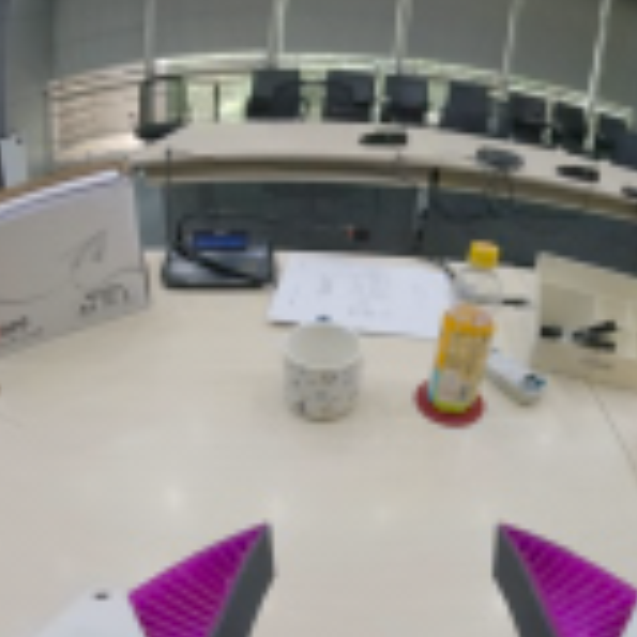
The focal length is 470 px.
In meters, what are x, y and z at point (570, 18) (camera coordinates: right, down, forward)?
(2.987, -3.968, 4.393)

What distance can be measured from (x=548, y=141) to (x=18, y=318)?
5873 millimetres

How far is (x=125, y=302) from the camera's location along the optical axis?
2.385 feet

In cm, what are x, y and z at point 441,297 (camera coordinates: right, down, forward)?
(20.9, -3.9, 78.4)

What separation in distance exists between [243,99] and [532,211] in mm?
3861

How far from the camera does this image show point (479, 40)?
461.6 cm

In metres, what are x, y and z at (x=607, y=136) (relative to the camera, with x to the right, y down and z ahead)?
(3.722, -2.550, 5.030)

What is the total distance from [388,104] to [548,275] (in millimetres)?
4615

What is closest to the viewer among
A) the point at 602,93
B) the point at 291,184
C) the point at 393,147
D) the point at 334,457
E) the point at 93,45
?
the point at 334,457

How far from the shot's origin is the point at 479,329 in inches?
18.97

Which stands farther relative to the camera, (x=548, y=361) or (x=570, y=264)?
(x=570, y=264)

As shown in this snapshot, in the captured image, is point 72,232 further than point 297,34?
No

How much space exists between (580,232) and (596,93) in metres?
4.618

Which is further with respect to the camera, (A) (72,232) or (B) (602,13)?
(B) (602,13)

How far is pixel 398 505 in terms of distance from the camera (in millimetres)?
439

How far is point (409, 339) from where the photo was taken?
2.257 feet

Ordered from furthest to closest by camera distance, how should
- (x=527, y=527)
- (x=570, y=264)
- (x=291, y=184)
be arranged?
(x=291, y=184) → (x=570, y=264) → (x=527, y=527)

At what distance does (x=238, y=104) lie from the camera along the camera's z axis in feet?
15.738

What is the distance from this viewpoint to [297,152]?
1822 millimetres

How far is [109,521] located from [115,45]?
540.0 centimetres

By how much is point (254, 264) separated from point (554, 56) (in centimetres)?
592.2

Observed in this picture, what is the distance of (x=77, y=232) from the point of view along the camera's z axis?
0.623 meters

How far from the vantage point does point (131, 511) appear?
42.6cm
